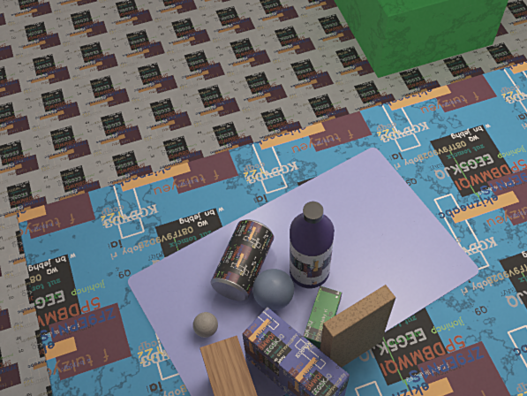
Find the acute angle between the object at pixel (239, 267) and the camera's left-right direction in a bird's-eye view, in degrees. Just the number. 68
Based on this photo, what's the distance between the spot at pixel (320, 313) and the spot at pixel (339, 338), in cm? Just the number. 15
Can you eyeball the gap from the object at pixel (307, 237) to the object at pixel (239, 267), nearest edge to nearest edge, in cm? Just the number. 4
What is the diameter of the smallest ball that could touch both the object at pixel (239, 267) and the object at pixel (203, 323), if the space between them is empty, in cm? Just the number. 4
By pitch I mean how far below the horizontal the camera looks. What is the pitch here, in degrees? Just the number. 58
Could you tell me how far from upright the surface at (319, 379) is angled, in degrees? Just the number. 90
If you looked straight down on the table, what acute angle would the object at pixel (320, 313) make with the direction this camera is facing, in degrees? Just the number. 22
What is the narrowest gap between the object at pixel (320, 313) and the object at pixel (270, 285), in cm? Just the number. 4
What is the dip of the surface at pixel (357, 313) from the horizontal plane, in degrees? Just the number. 1
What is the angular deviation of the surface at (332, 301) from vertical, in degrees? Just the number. 89
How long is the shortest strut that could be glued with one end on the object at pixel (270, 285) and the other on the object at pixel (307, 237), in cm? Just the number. 1
